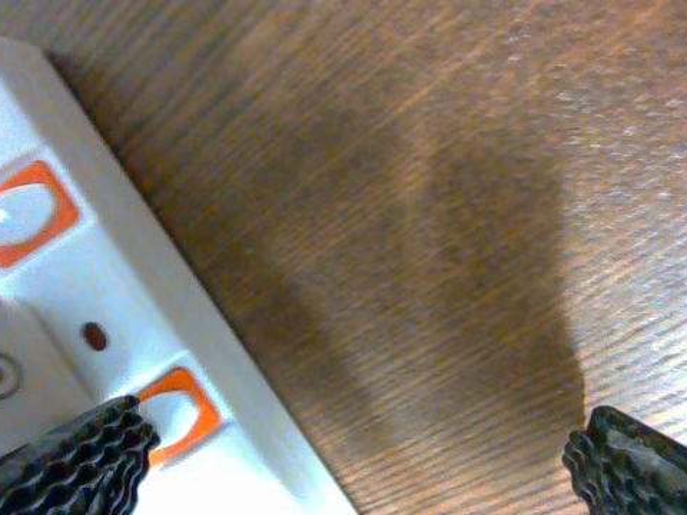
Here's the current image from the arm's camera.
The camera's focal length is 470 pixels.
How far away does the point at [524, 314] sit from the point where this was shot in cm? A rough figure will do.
10
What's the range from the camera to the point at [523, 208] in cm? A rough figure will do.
9
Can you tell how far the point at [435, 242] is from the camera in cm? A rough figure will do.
10
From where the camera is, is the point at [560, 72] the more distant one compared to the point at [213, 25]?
No.
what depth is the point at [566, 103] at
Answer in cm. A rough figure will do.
9
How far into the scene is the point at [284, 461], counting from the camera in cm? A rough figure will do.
11
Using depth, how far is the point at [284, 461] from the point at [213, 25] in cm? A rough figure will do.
10
